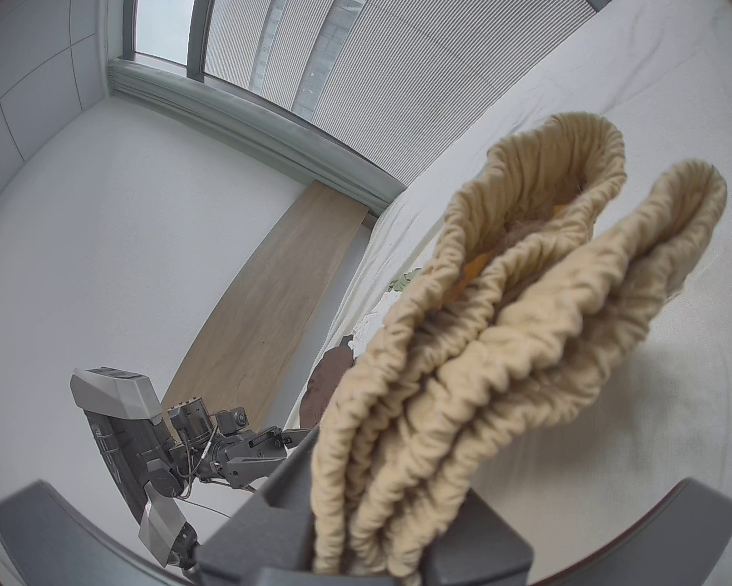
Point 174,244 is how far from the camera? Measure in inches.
roughly 36.3 in
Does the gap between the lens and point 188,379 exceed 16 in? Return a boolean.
true
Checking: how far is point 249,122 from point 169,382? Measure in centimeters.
roughly 136.2 cm
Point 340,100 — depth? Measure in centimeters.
roughly 103.4 cm
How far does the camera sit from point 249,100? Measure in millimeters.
roughly 1066 mm
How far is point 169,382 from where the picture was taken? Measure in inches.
roughly 28.7 in
